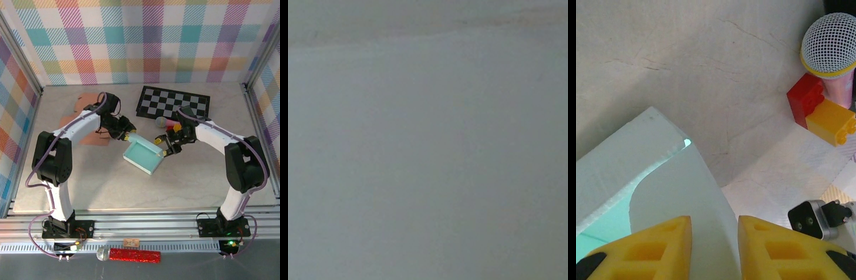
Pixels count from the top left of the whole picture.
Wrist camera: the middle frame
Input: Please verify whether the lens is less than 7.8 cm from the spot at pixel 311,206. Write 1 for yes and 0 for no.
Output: 0
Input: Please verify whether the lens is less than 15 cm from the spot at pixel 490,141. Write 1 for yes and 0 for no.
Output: 1
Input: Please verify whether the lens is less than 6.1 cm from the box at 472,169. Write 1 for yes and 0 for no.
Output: 0
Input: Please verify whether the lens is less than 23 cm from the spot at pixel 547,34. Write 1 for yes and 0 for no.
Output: 1
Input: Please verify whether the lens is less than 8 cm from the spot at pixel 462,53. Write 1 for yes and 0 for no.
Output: 0
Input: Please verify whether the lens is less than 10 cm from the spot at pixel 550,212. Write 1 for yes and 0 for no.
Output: 1
